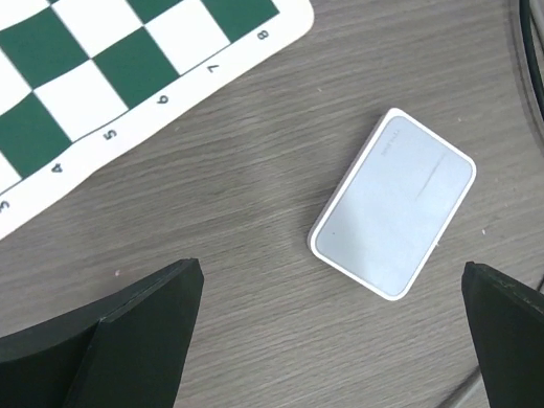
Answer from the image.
The estimated depth of the point at x=439, y=129 from the camera is 29.3 centimeters.
The distance from the camera to the point at x=374, y=164 is 26.9 centimeters.
From the lens, the point at x=448, y=248 is about 29.3 centimeters away.
